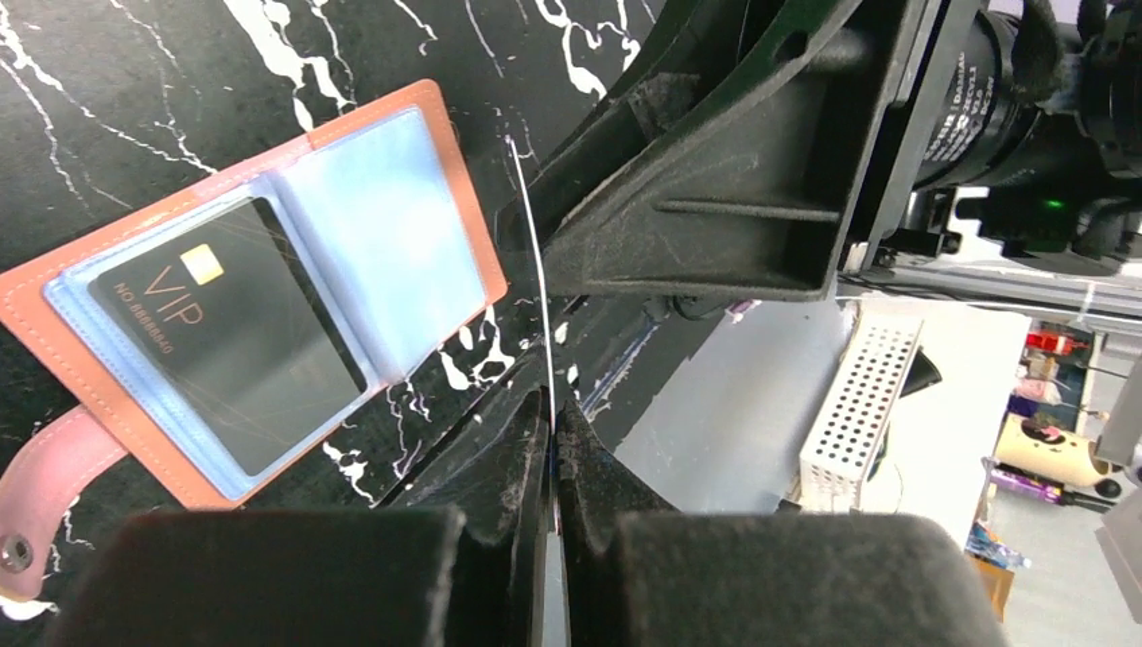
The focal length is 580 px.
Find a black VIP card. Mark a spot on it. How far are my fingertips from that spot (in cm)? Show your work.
Where the fingertips would meet: pixel (551, 398), depth ≈ 14.9 cm
Black VIP card: pixel (216, 306), depth ≈ 18.5 cm
Ahead = object depth − fingertip depth = 18.5 − 14.9 = 3.6 cm
Right of the fingertips ≈ -10.8 cm
Down from the fingertips ≈ -2.5 cm
Distance = √(ahead² + right² + down²) = √(3.6² + (-10.8)² + (-2.5)²) = 11.7 cm
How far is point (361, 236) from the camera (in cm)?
22.0
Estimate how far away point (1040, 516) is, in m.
2.45
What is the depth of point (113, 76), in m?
0.16
